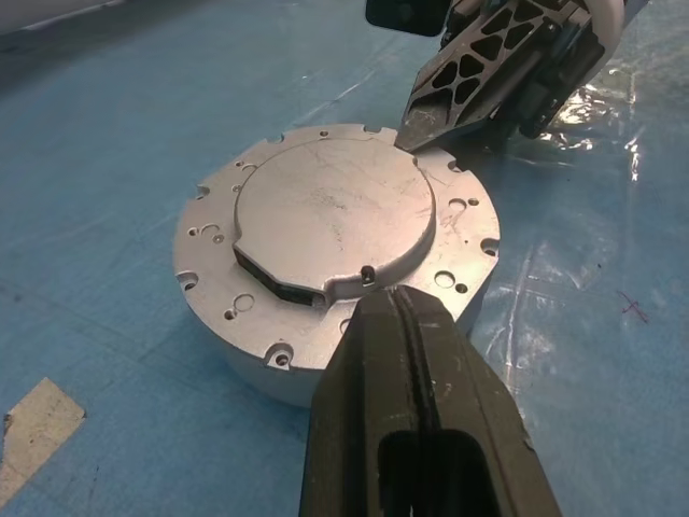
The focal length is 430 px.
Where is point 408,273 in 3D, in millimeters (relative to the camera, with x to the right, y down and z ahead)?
(16, 3, 112)

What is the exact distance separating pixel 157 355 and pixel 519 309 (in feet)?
0.400

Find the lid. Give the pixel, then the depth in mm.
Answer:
(333, 210), 121 mm

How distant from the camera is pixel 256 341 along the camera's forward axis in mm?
102

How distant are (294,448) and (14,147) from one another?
0.284m

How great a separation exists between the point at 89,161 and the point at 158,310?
144mm

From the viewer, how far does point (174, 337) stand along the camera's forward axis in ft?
0.478

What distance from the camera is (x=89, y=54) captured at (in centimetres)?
39.8

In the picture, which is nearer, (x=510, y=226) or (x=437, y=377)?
(x=437, y=377)

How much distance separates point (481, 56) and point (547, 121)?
0.163ft

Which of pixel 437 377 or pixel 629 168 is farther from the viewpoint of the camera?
pixel 629 168

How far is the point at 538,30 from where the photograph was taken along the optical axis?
15.5 cm

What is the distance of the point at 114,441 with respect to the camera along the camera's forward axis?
12.1cm

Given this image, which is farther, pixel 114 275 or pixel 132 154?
pixel 132 154

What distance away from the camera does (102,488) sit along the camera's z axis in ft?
0.368

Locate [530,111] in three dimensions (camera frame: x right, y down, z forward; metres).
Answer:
(0.080, -0.066, 0.185)

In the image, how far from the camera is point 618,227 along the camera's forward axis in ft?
0.529

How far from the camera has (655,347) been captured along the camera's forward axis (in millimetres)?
125
